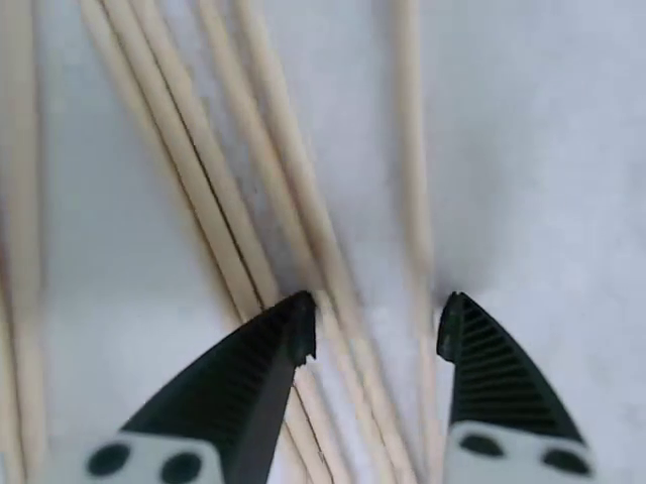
**Judge whether the surface at (564,145) lies more than 30 cm away from the camera. Return a boolean.**
False

**From the surface at (564,145), how far is the surface at (607,430)?**
About 9.2 cm

**Work out which of the surface at (612,103) and the surface at (607,430) is closer to the camera.**
The surface at (612,103)

**How far is the surface at (460,324) from where the picture was taken?**
About 11.0 cm

